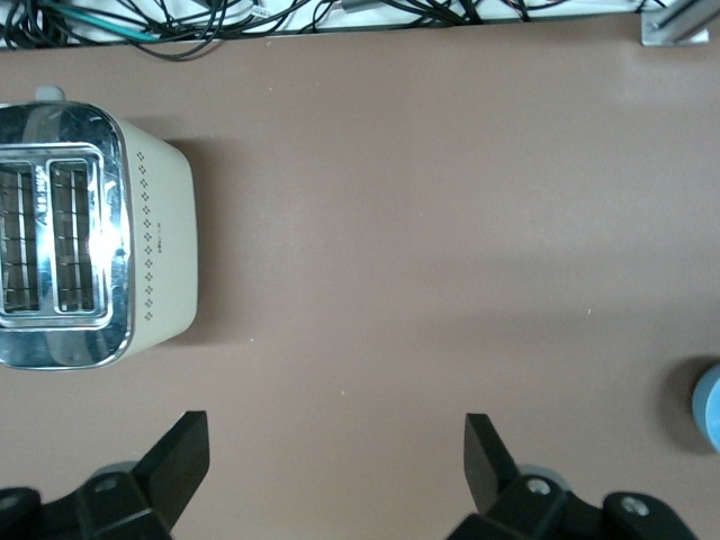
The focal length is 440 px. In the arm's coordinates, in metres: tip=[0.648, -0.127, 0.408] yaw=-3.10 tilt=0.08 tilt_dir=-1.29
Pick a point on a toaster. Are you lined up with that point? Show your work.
Toaster: pixel (98, 231)
Spot straight below the gripper: (362, 318)
Error right in the picture ≈ -0.238 m
Error up in the picture ≈ 0.104 m
Picture right, in the arm's axes = (cos(yaw), sin(yaw)) = (cos(-3.10), sin(-3.10)) = (-0.999, -0.042)
Picture up, in the arm's axes = (-sin(yaw), cos(yaw)) = (0.042, -0.999)
Move = error right × picture right + error up × picture up = -0.238 × (-0.999, -0.042) + 0.104 × (0.042, -0.999) = (0.242, -0.094) m
New position = tip + move = (0.648, -0.127) + (0.242, -0.094) = (0.890, -0.221) m
Length of the move = √(0.242² + (-0.094)²) = 0.260 m
Lined up (within 0.02 m)? 0.260 ≥ 0.02, so no
